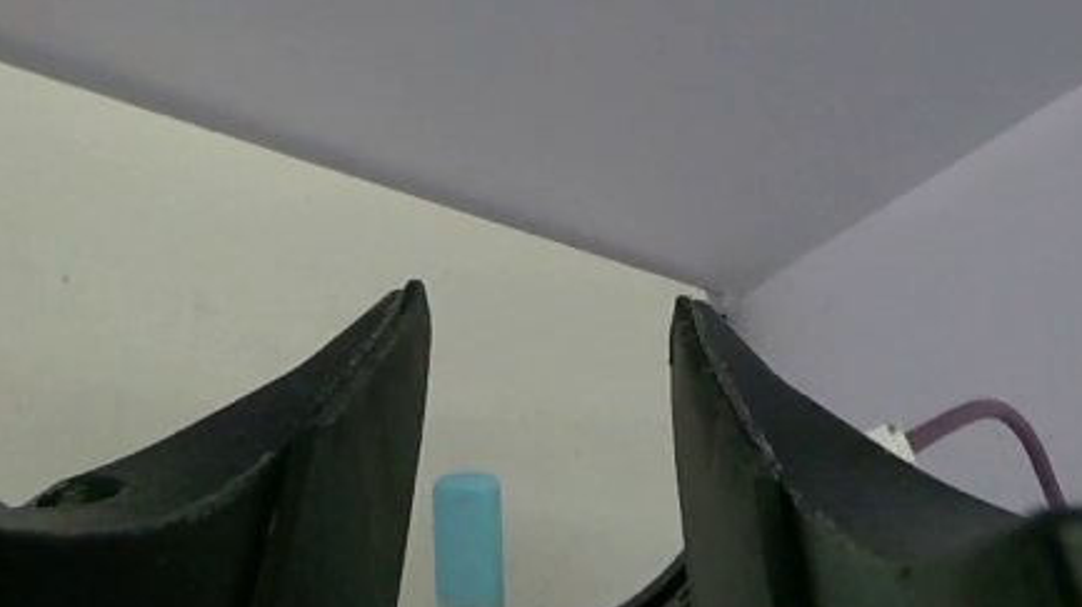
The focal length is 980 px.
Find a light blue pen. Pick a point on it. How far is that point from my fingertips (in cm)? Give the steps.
Where the fingertips would meet: at (552, 317), depth ~ 14.9 cm
Light blue pen: at (471, 555), depth ~ 33.0 cm
Forward = object depth - fingertip depth = 33.0 - 14.9 = 18.1 cm
Right of the fingertips ~ -3.5 cm
Down from the fingertips ~ 10.2 cm
Straight-line distance = sqrt(forward**2 + right**2 + down**2) = sqrt(18.1**2 + (-3.5)**2 + 10.2**2) = 21.1 cm
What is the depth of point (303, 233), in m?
0.716
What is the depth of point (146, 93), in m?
0.683
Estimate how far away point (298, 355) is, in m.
0.661
